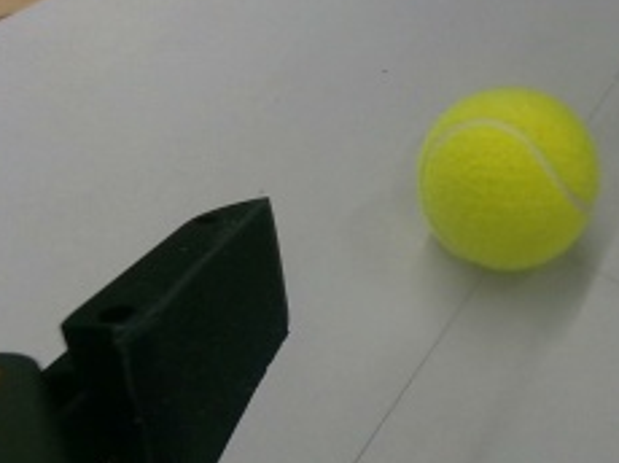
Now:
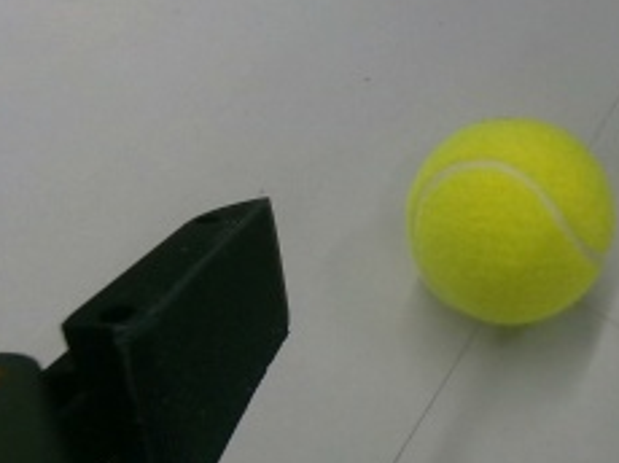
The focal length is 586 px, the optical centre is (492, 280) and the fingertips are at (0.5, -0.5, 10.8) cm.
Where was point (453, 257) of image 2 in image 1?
[456, 202]
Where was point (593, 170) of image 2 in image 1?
[578, 129]
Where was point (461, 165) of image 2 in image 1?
[462, 124]
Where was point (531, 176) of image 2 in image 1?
[522, 130]
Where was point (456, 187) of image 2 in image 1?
[457, 142]
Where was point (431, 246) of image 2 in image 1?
[437, 194]
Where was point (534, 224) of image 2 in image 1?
[525, 170]
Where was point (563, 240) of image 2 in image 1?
[551, 186]
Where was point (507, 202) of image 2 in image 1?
[501, 152]
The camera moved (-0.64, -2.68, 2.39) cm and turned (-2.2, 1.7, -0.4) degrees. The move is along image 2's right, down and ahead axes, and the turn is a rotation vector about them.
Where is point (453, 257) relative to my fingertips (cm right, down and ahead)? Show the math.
Match in image 1: (456, 202)
Lens distortion: small
Without the rotation = (456, 202) rotated by (2.2, -1.7, 0.4) degrees = (439, 178)
Disparity in y = 178 - 257 = -79 px
Pixels from centre = 178 - 280 = -102 px
Depth = (focal length * move down - pixels from centre * move ahead) / disparity = (586 * (-2.68) - (-102) * 2.39) / (-79) = (-1570.48 - (-243.78)) / (-79) = -1326.7 / (-79) = 16.8 cm
Right of the camera = (x - centre x) * depth / focal length = (453 - 492) * 16.8 / 586 = -1.1 cm
Down from the camera = (y - centre y) * depth / focal length = (257 - 280) * 16.8 / 586 = -0.7 cm
From the fingertips = (right, down, depth) - fingertips = (-1.1, -0.7, 16.8) - (0.5, -0.5, 10.8) = (-1.6, -0.2, 6.0) cm
Would the fingertips close on that exact spot? no
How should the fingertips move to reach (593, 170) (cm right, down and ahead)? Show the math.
Match in image 1: (578, 129)
Lens distortion: small
Without the rotation = (578, 129) rotated by (2.2, -1.7, 0.4) degrees = (562, 106)
Disparity in y = 106 - 170 = -64 px
Pixels from centre = 106 - 280 = -174 px
Depth = (focal length * move down - pixels from centre * move ahead) / disparity = (586 * (-2.68) - (-174) * 2.39) / (-64) = (-1570.48 - (-415.86)) / (-64) = -1154.62 / (-64) = 18.0 cm
Right of the camera = (x - centre x) * depth / focal length = (593 - 492) * 18.0 / 586 = 3.1 cm
Down from the camera = (y - centre y) * depth / focal length = (170 - 280) * 18.0 / 586 = -3.4 cm
From the fingertips = (right, down, depth) - fingertips = (3.1, -3.4, 18.0) - (0.5, -0.5, 10.8) = (2.6, -2.9, 7.2) cm
Would the fingertips close on that exact spot? no
